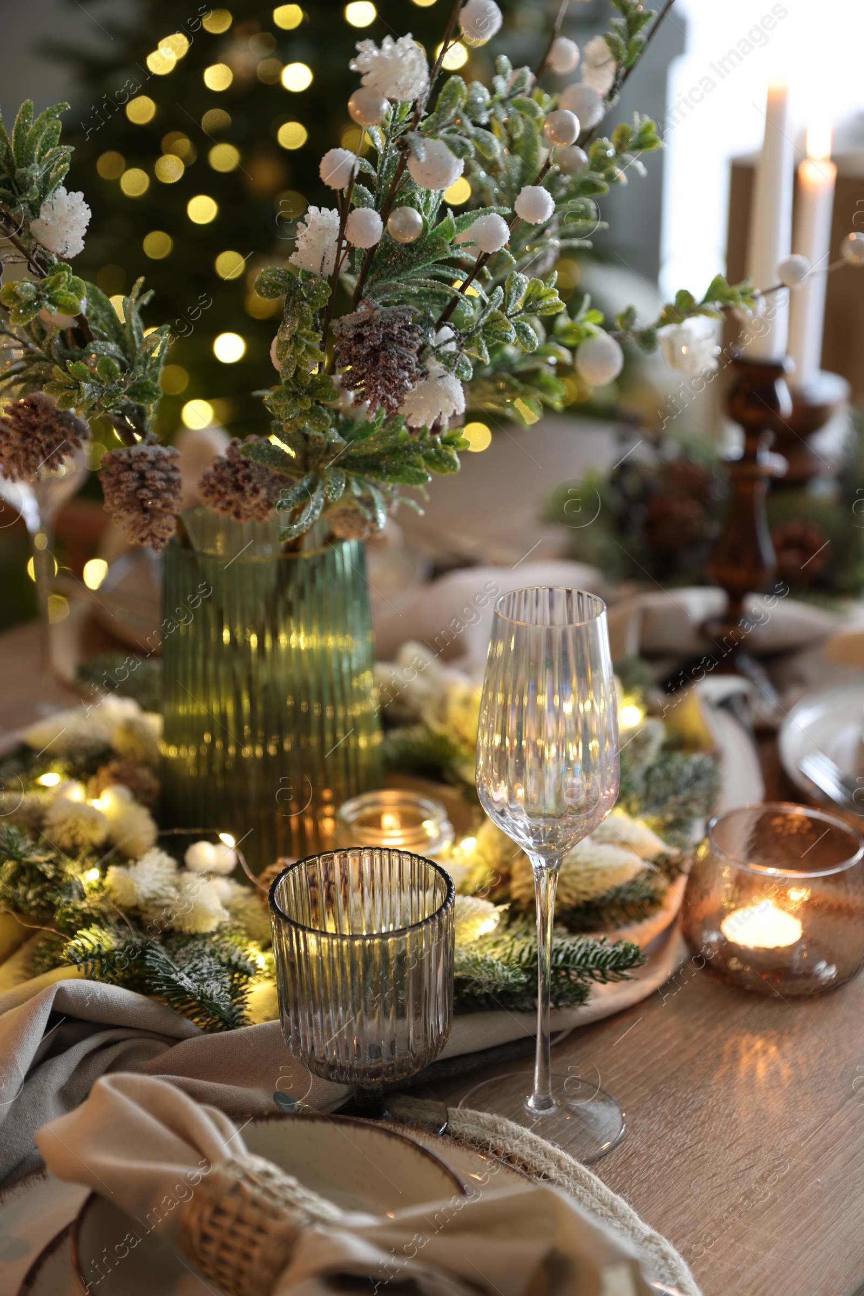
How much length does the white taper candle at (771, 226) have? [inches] About 6.6 inches, I think.
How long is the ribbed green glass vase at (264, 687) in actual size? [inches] Around 6.8 inches long.
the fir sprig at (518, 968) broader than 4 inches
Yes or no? No
